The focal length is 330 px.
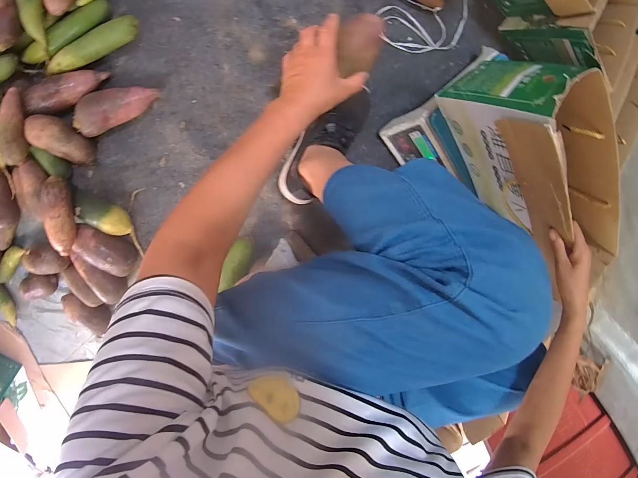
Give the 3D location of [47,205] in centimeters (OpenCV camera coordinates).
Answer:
(-50.5, -5.6, 44.7)

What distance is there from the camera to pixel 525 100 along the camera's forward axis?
304mm

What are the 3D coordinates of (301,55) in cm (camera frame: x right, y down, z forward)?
(-1.4, -22.4, 35.2)

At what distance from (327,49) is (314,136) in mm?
178

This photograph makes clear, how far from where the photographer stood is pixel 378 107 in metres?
0.59

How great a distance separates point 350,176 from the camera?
0.39 metres

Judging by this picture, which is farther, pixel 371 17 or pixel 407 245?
pixel 371 17

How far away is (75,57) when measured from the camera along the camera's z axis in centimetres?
37.8

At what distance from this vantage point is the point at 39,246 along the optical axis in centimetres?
54.2

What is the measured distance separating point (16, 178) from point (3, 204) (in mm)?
68

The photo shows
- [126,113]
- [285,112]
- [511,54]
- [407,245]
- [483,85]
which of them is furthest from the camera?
[511,54]

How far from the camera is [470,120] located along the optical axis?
0.42 meters

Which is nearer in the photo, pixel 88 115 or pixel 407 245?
pixel 407 245

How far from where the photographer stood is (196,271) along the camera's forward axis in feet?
0.86

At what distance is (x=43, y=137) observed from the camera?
0.40m

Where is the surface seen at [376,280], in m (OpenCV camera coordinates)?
(0.049, 0.035, 0.274)

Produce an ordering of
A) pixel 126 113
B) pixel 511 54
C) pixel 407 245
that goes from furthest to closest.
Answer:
pixel 511 54 > pixel 126 113 > pixel 407 245

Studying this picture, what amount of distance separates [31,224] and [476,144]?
0.95 meters

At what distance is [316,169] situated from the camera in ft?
1.51

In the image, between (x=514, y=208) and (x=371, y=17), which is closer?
(x=371, y=17)

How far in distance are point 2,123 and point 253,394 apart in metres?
0.62

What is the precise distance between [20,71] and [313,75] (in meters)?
0.59

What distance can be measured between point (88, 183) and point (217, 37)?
1.292 ft
